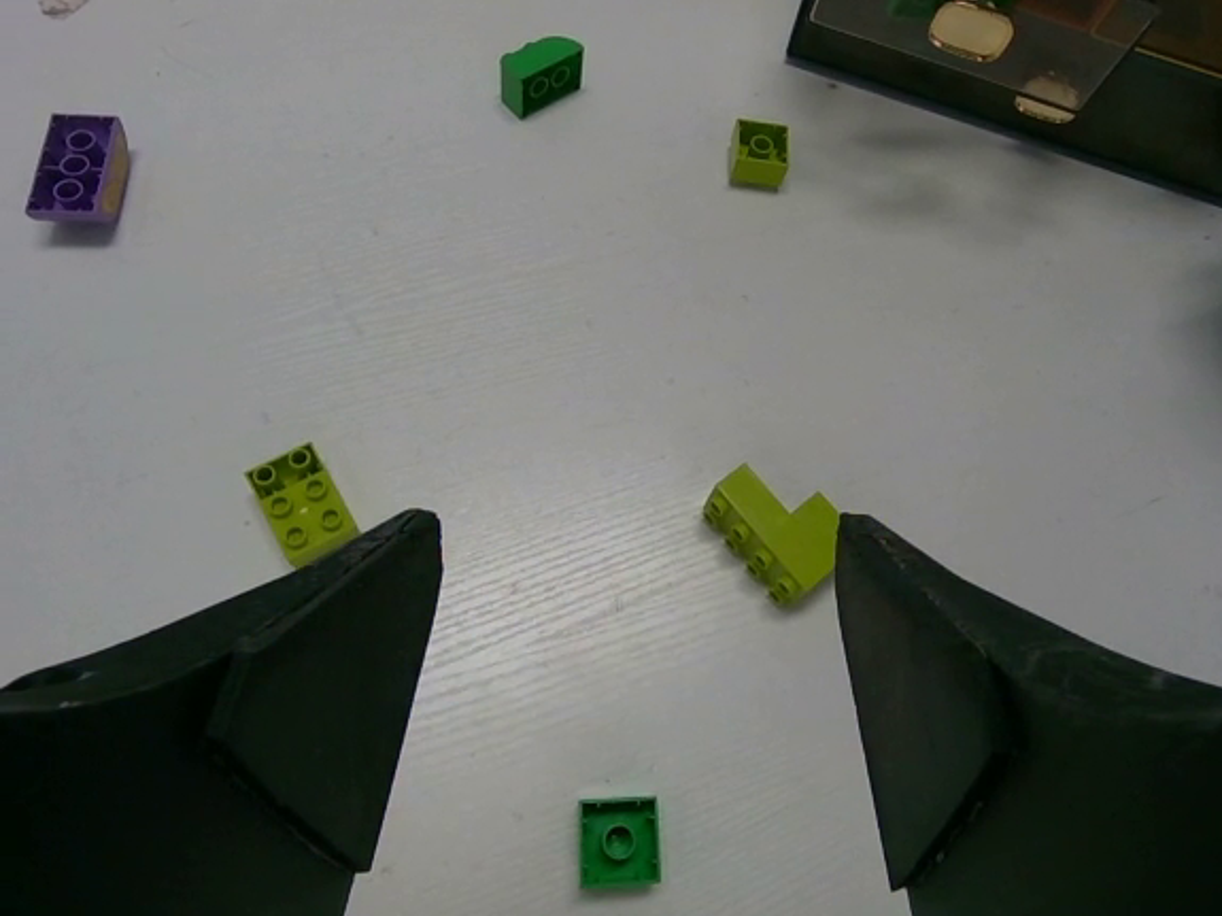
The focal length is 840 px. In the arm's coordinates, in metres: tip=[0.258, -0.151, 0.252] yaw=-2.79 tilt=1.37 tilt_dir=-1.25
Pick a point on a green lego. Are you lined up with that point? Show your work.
Green lego: pixel (304, 509)
Spot straight below the gripper: (557, 728)
Offset right in the image ≈ -0.117 m
Offset up in the image ≈ 0.084 m
Image right, in the arm's axes = (cos(yaw), sin(yaw)) = (cos(-2.79), sin(-2.79)) = (-0.939, -0.344)
Image up, in the arm's axes = (-sin(yaw), cos(yaw)) = (0.344, -0.939)
Move = offset right × image right + offset up × image up = -0.117 × (-0.939, -0.344) + 0.084 × (0.344, -0.939) = (0.139, -0.039) m
New position = tip + move = (0.258, -0.151) + (0.139, -0.039) = (0.397, -0.190) m
Length of the move = √(0.139² + (-0.039)²) = 0.144 m
Lined up (within 0.02 m)? 0.144 ≥ 0.02, so no
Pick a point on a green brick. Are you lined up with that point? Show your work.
Green brick: pixel (621, 827)
Spot straight below the gripper: (557, 728)
Offset right in the image ≈ 0.028 m
Offset up in the image ≈ -0.039 m
Image right, in the arm's axes = (cos(yaw), sin(yaw)) = (cos(-2.79), sin(-2.79)) = (-0.939, -0.344)
Image up, in the arm's axes = (-sin(yaw), cos(yaw)) = (0.344, -0.939)
Move = offset right × image right + offset up × image up = 0.028 × (-0.939, -0.344) + (-0.039) × (0.344, -0.939) = (-0.040, 0.027) m
New position = tip + move = (0.258, -0.151) + (-0.040, 0.027) = (0.218, -0.124) m
Length of the move = √((-0.040)² + 0.027²) = 0.048 m
Lined up (within 0.02 m)? 0.048 ≥ 0.02, so no
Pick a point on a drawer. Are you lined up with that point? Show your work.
Drawer: pixel (1008, 20)
Spot straight below the gripper: (557, 728)
Offset right in the image ≈ 0.188 m
Offset up in the image ≈ 0.311 m
Image right, in the arm's axes = (cos(yaw), sin(yaw)) = (cos(-2.79), sin(-2.79)) = (-0.939, -0.344)
Image up, in the arm's axes = (-sin(yaw), cos(yaw)) = (0.344, -0.939)
Move = offset right × image right + offset up × image up = 0.188 × (-0.939, -0.344) + 0.311 × (0.344, -0.939) = (-0.070, -0.357) m
New position = tip + move = (0.258, -0.151) + (-0.070, -0.357) = (0.188, -0.508) m
Length of the move = √((-0.070)² + (-0.357)²) = 0.364 m
Lined up (within 0.02 m)? 0.364 ≥ 0.02, so no
